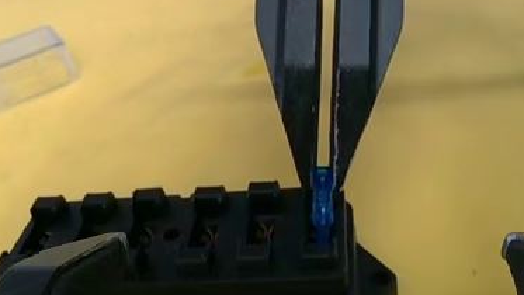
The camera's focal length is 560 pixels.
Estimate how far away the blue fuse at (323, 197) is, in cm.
12.9
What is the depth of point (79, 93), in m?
0.283
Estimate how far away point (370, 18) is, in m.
0.126
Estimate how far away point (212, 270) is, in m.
0.128
